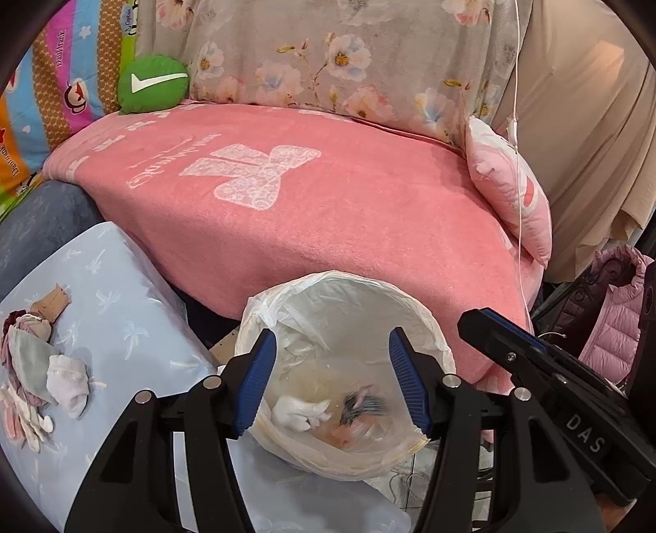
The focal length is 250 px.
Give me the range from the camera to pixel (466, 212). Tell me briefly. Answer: The depth of pixel (466, 212) is 47.9 centimetres.
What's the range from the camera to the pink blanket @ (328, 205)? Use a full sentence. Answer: The distance from the camera to the pink blanket @ (328, 205) is 40.1 centimetres.
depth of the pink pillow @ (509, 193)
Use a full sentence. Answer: In camera coordinates, the pink pillow @ (509, 193) has a depth of 46.5 centimetres.
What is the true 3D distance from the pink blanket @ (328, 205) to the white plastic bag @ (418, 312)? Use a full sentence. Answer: The pink blanket @ (328, 205) and the white plastic bag @ (418, 312) sit about 21.7 centimetres from each other.
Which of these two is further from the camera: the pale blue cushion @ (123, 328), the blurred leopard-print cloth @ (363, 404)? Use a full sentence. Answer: Depth comparison of the pale blue cushion @ (123, 328) and the blurred leopard-print cloth @ (363, 404): the farther is the blurred leopard-print cloth.
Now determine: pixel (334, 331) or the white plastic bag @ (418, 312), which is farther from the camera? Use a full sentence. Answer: Of the pair pixel (334, 331) and the white plastic bag @ (418, 312), the one farther out is pixel (334, 331).
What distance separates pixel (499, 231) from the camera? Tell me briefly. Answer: Looking through the camera, pixel (499, 231) is about 49.4 centimetres away.
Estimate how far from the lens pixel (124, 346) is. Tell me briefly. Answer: The z-distance from the camera to pixel (124, 346) is 21.1 centimetres.
